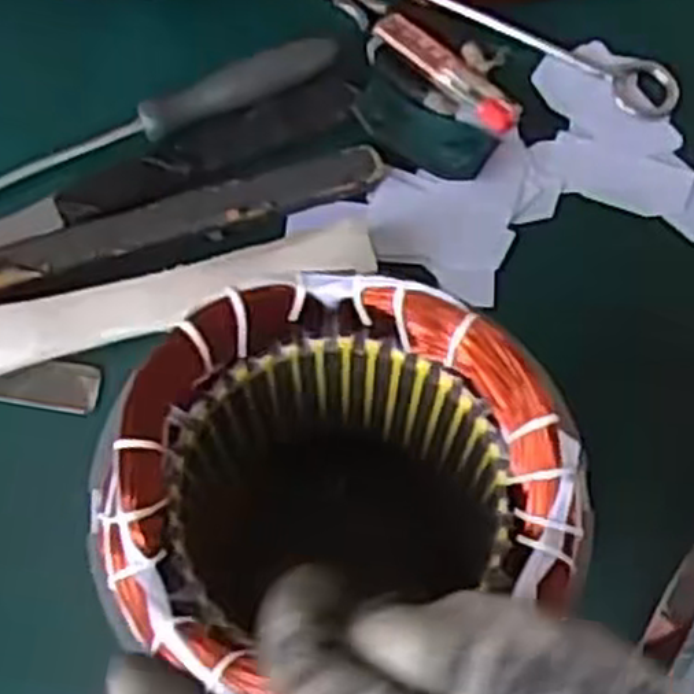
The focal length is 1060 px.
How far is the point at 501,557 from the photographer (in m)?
0.324

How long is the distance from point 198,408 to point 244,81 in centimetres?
23.3

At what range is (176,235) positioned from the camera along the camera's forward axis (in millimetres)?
502

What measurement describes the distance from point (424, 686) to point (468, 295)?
27.5 centimetres

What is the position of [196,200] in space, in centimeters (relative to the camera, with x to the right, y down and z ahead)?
(-7.2, -7.0, 50.5)

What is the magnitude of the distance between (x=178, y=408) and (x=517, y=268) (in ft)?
0.749

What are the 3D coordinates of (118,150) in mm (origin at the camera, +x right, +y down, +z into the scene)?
(-112, -96, 517)

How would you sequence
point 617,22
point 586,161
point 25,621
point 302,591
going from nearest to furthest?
1. point 302,591
2. point 25,621
3. point 586,161
4. point 617,22

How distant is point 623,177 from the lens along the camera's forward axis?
1.728 ft

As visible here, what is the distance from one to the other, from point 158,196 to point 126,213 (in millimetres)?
18

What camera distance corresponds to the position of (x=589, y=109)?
0.538 m

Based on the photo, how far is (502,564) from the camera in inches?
12.69

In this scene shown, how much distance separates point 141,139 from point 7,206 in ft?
0.241

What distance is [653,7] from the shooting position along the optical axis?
578 millimetres

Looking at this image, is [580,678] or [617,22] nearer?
[580,678]

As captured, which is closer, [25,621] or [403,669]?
[403,669]

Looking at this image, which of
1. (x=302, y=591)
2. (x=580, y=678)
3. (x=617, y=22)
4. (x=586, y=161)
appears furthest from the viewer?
(x=617, y=22)

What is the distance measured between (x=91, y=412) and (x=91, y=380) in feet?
0.049

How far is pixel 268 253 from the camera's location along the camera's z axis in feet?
1.623

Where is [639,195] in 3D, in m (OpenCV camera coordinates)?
(0.143, -0.074, 0.524)

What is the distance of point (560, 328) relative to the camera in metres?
0.505

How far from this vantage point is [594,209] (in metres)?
0.521

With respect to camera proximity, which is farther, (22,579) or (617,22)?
(617,22)
